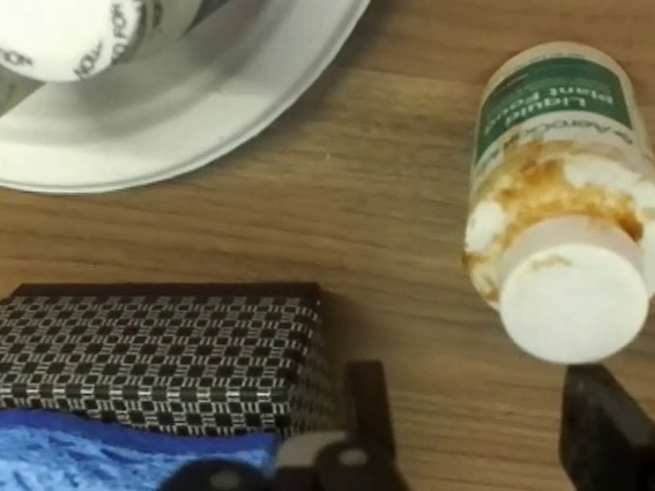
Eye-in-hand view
* **3D dist the patterned black box at (124,355) to pixel (519,483):** 15.3 cm
* **closest between the patterned black box at (124,355) and pixel (519,483):** the patterned black box at (124,355)
* **point-to-point distance pixel (334,14)–pixel (521,162):** 7.0 cm
* **closest between pixel (521,162) and pixel (157,251):** pixel (521,162)
* **pixel (334,14) or pixel (7,363) in front:** pixel (334,14)
* **pixel (528,50) observed depth:** 22.9 cm
* **pixel (252,95) camera distance:** 22.8 cm
